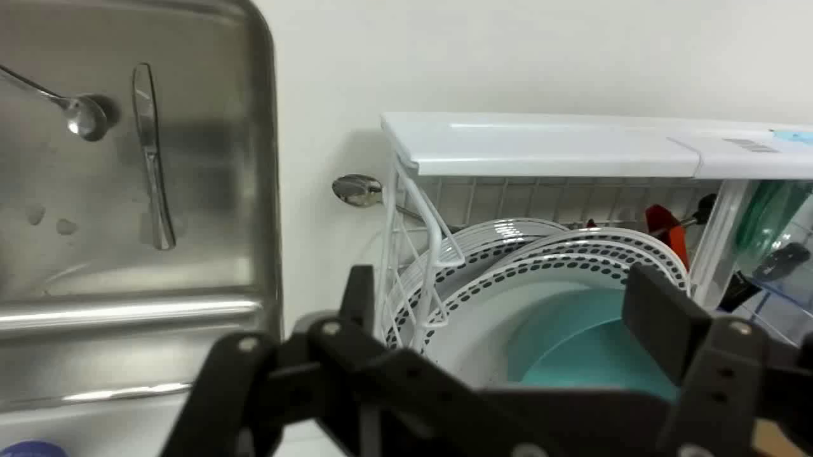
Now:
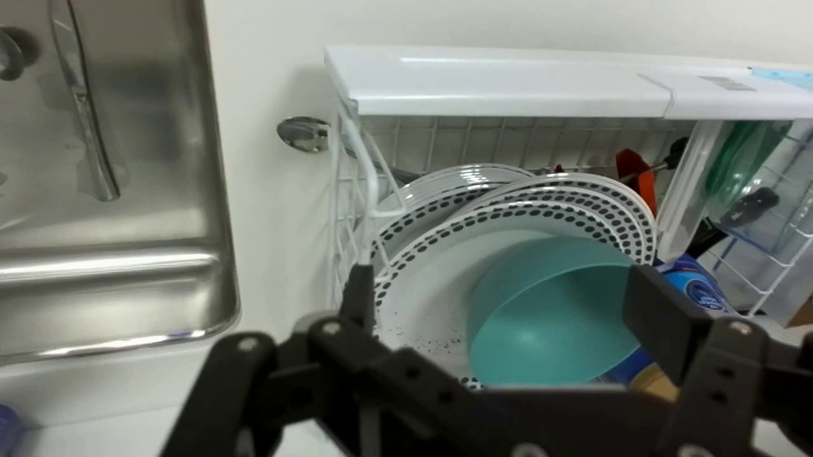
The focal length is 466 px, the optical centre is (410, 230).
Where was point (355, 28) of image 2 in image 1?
[406, 97]
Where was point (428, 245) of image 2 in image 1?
[471, 295]
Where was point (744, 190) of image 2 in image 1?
[774, 245]
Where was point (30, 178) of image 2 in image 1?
[95, 227]
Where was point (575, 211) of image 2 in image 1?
[611, 263]
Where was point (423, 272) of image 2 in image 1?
[464, 322]
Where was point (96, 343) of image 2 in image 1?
[139, 387]
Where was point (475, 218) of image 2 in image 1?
[516, 270]
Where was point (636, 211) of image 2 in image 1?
[669, 264]
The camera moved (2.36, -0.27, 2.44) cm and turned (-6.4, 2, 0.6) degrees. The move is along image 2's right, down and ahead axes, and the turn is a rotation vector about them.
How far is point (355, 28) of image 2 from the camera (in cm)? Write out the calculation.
Match in image 1: (406, 97)
Lens distortion: small
Corrected for the turn = (406, 97) rotated by (6.4, -2, -0.6) degrees = (387, 39)
Parallax in x = 387 − 355 = 32 px
Pixels from centre = 387 − 410 = -23 px
Depth = (focal length × move right − pixels from centre × move ahead) / parallax = (466 × 2.36 − (-23) × 2.44) / 32 = (1099.76 − (-56.12)) / 32 = 1155.88 / 32 = 36.1 cm
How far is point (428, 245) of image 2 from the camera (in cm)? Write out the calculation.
Match in image 1: (471, 295)
Lens distortion: small
Corrected for the turn = (471, 295) rotated by (6.4, -2, -0.6) degrees = (454, 242)
Parallax in x = 454 − 428 = 26 px
Pixels from centre = 454 − 410 = 44 px
Depth = (focal length × move right − pixels from centre × move ahead) / parallax = (466 × 2.36 − 44 × 2.44) / 26 = (1099.76 − 107.36) / 26 = 992.4 / 26 = 38.2 cm
